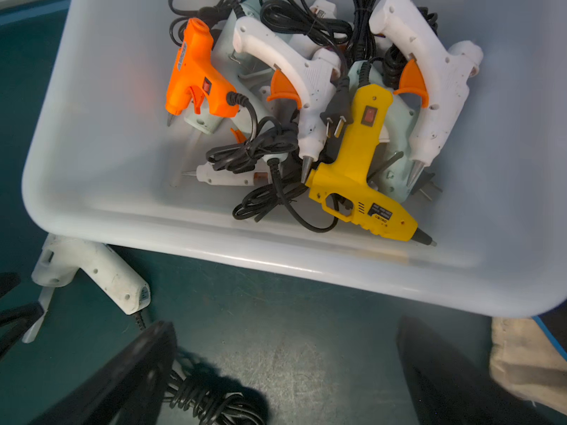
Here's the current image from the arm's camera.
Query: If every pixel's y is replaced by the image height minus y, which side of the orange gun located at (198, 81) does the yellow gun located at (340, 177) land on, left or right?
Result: Right.
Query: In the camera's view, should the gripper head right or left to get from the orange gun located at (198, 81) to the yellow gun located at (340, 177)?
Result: Right.
